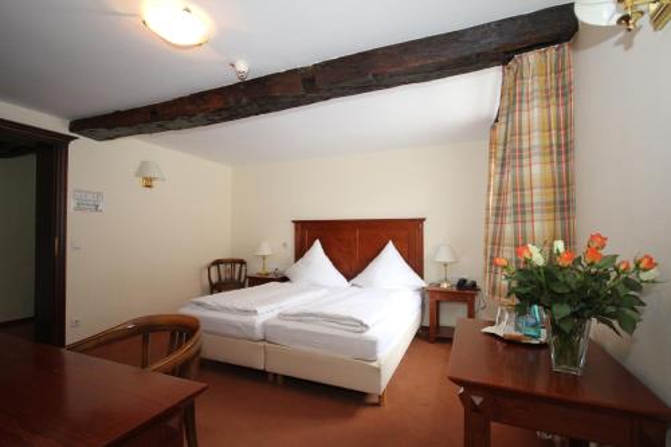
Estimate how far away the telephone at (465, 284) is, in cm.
367.2
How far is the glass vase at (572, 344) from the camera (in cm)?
112.2
